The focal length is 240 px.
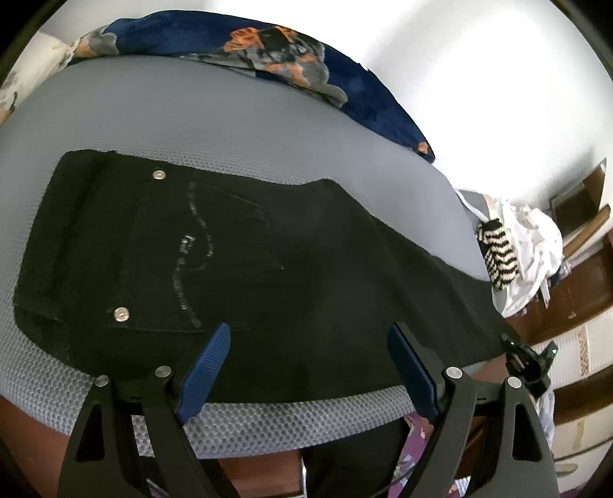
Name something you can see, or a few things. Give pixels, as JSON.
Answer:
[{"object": "grey mesh-covered bed", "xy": [229, 122]}]

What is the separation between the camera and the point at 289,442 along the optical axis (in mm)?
151

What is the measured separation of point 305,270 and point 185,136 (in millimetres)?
216

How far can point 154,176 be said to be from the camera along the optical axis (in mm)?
159

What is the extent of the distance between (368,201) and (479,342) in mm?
349

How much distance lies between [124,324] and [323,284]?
17.7cm

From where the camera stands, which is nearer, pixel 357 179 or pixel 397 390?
pixel 397 390

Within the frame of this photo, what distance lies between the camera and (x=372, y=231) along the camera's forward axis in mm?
304

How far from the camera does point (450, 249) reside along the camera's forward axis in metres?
0.445

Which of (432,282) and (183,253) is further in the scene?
(432,282)

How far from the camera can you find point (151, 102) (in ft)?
0.742

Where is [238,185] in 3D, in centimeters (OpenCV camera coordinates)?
(-6.6, -7.2, 21.6)

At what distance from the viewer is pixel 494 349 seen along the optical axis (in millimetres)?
381

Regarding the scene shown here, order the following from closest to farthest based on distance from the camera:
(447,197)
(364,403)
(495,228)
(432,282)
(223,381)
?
1. (223,381)
2. (364,403)
3. (432,282)
4. (447,197)
5. (495,228)

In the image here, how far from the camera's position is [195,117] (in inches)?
9.95

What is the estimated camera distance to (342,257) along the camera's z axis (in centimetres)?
25.5

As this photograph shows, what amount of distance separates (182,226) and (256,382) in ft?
0.441

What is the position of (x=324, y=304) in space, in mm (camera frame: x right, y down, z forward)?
(17, 42, 220)
